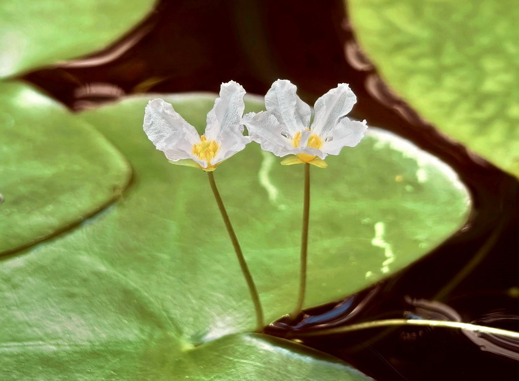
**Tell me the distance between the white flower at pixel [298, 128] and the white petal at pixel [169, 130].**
Approx. 0.7 inches.

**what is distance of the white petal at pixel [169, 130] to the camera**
Approx. 4.4 inches.

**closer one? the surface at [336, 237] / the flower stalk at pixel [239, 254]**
The flower stalk at pixel [239, 254].

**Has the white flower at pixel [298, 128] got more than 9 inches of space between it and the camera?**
Nope.

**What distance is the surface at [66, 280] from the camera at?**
Approx. 5.3 inches.

